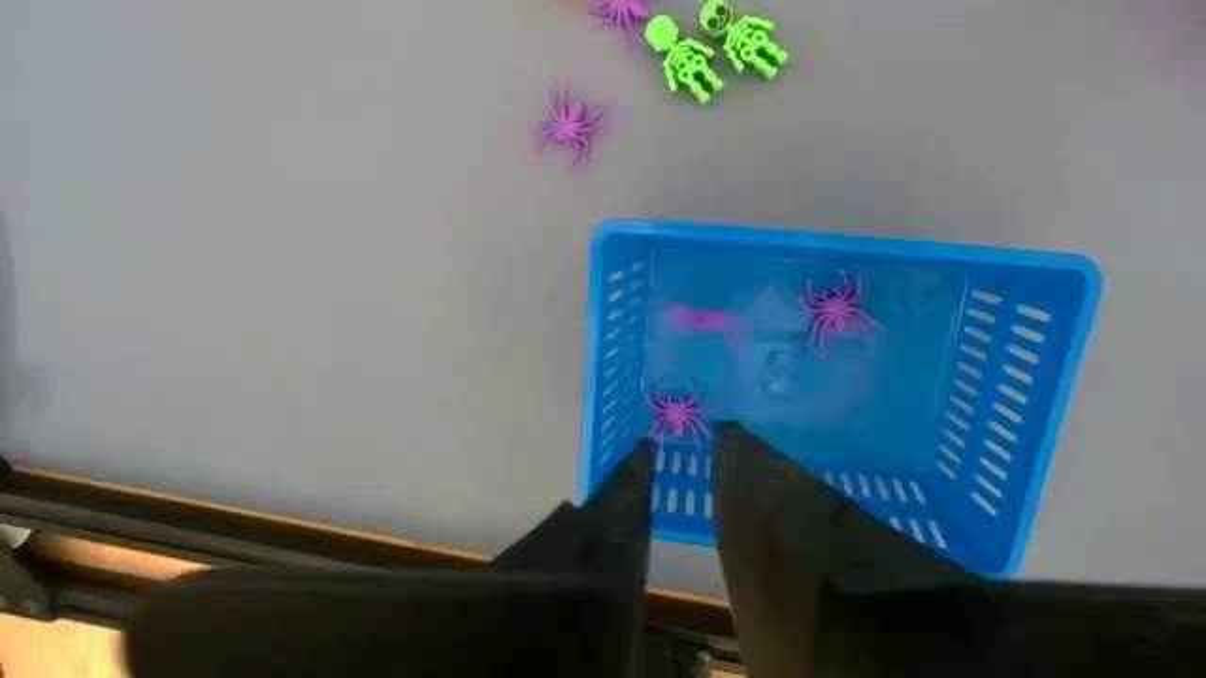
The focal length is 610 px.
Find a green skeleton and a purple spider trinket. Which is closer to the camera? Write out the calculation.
Green skeleton: pixel (688, 55), depth ≈ 22.0 cm
Purple spider trinket: pixel (675, 411), depth ≈ 26.5 cm
Comparison: 22.0 < 26.5
Answer: green skeleton
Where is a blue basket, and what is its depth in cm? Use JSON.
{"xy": [914, 403], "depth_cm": 25.1}
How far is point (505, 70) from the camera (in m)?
0.240
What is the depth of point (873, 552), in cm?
6.1
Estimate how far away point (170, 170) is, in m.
0.272
